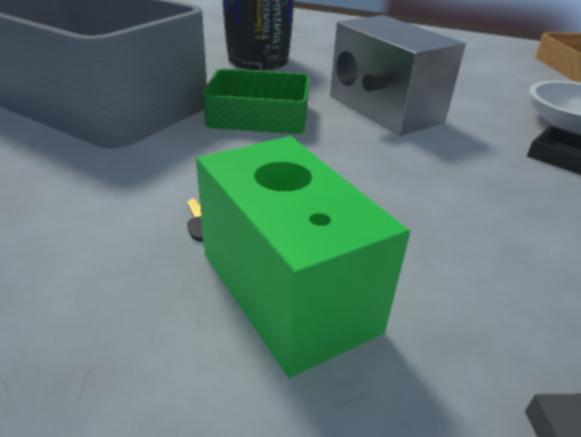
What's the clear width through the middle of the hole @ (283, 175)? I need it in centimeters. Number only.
2.5
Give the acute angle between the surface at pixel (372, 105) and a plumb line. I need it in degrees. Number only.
0
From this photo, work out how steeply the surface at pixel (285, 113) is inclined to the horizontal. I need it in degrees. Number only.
90
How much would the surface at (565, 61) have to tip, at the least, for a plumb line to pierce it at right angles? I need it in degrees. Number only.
90
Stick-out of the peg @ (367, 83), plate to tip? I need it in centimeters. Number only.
1.6
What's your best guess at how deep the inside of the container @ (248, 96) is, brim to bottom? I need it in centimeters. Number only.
2.4
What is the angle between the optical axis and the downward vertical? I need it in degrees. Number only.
55
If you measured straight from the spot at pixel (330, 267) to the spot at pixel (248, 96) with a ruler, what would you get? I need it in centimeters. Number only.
28.9
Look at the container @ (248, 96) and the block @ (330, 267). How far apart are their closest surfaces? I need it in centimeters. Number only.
12.3
